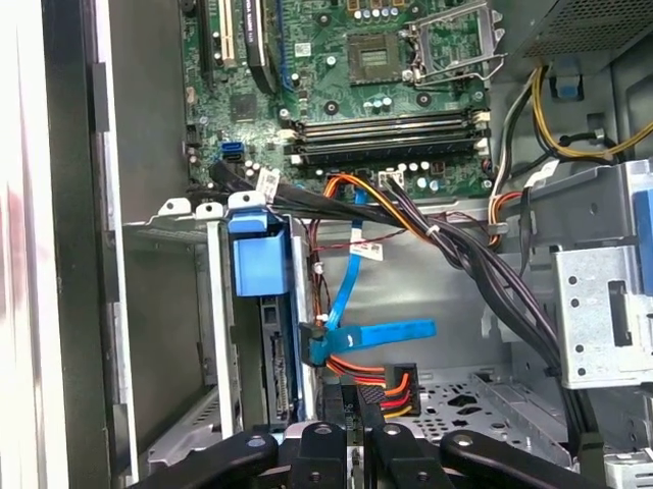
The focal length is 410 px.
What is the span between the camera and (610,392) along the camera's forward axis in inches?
7.57

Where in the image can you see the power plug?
(396, 383)

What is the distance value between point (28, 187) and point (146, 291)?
20.8cm

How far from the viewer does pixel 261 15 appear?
0.859 feet

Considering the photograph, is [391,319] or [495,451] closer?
[495,451]

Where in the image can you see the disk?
(254, 267)

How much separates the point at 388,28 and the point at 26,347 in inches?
16.25

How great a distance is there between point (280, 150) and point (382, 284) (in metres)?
0.139

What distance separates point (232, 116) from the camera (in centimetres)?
33.0

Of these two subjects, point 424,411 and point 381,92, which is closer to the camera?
point 424,411

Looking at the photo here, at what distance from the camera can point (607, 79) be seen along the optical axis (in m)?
0.328

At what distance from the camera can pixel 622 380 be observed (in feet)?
0.567

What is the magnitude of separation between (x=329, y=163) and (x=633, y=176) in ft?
0.655

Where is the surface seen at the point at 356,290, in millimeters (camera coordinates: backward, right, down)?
(-339, 27, 35)

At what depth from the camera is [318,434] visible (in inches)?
4.34

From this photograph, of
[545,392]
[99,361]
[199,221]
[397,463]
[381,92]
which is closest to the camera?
[397,463]

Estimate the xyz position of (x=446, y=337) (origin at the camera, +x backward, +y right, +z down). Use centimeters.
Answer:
(-33.4, 10.1, 7.3)

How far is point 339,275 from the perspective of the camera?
341mm

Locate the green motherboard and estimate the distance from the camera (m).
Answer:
(388,103), 0.318 m

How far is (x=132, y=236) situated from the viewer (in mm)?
227
